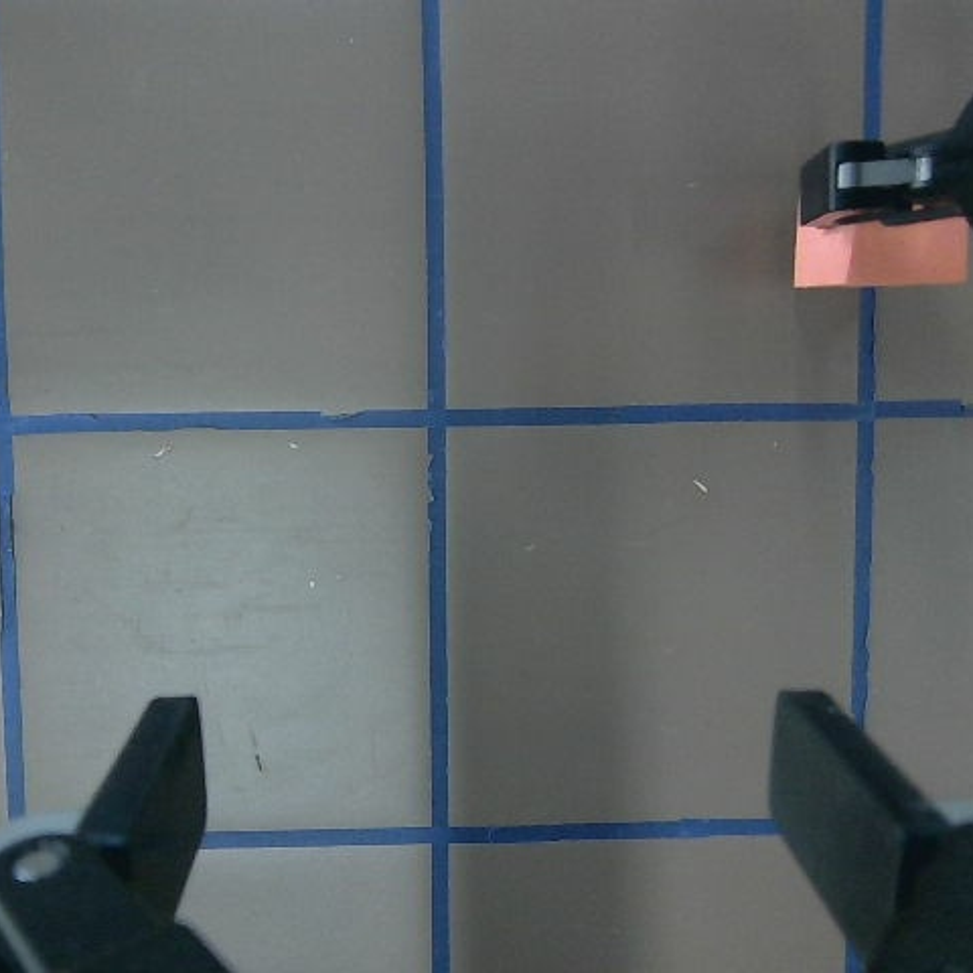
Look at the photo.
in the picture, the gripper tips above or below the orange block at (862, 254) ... below
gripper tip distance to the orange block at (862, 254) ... 383 mm
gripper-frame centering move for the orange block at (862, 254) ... right by 193 mm and up by 85 mm
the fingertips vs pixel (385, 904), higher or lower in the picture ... higher
